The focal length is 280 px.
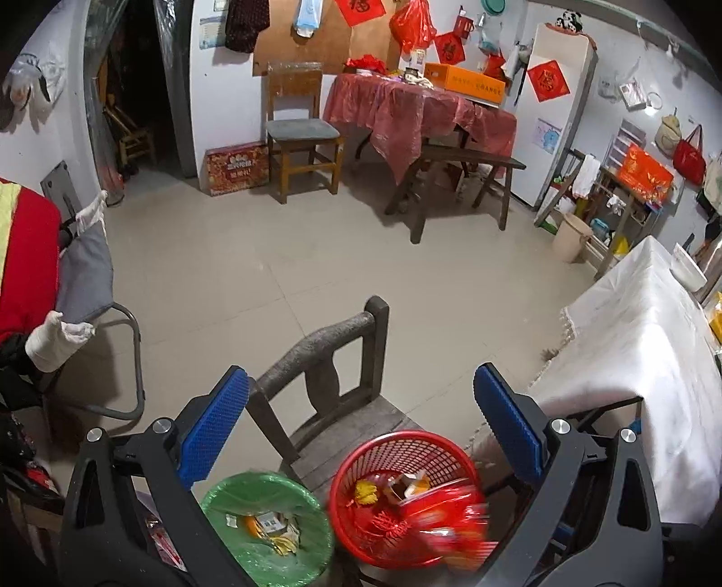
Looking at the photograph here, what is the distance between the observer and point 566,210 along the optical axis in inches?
68.38

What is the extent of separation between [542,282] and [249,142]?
2.039 meters

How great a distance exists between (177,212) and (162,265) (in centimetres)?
49.9

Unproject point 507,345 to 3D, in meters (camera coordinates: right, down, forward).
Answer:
(0.601, 0.234, 1.021)

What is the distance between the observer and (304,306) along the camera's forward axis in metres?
1.032

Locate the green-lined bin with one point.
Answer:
[266,528]

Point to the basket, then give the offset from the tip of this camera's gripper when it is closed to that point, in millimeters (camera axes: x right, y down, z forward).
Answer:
(406,456), offset (74, 241, 263)

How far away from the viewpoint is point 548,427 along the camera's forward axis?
2.53 inches

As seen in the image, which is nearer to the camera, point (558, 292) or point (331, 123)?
point (558, 292)

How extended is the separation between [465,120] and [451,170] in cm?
80.1

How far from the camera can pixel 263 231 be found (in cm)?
132.9

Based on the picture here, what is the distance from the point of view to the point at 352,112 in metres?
1.399

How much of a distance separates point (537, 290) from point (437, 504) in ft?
4.441

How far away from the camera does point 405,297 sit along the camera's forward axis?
1.136 m

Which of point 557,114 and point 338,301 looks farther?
point 557,114

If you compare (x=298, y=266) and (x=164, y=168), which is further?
(x=164, y=168)

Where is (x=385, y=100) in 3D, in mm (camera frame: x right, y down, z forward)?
(119, -935, 1154)

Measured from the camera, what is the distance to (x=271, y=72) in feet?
4.119

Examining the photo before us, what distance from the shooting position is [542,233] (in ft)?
6.043
